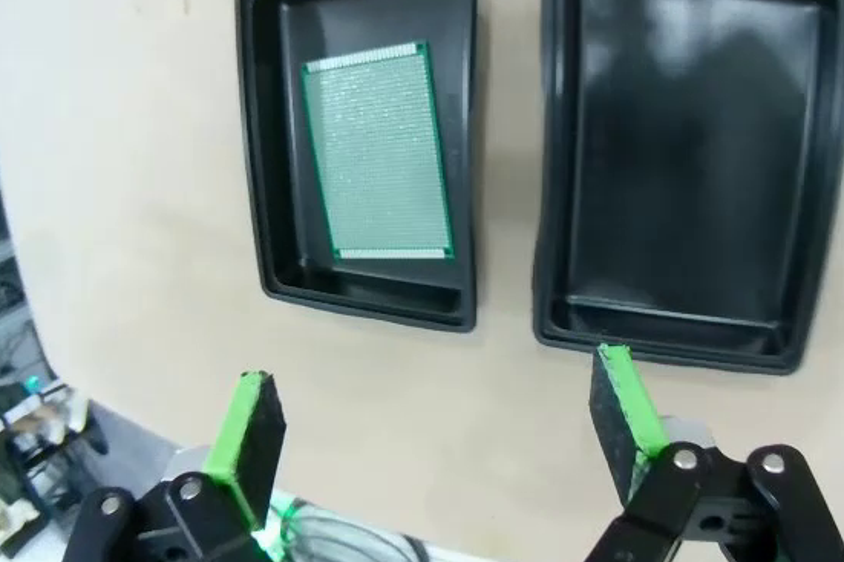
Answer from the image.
What is the distance between the camera and the BCB in centimeters? Leave out the unit. -> 30.6
Check the length of the BCB. (in centimeters) Leave out the unit. -> 12.1
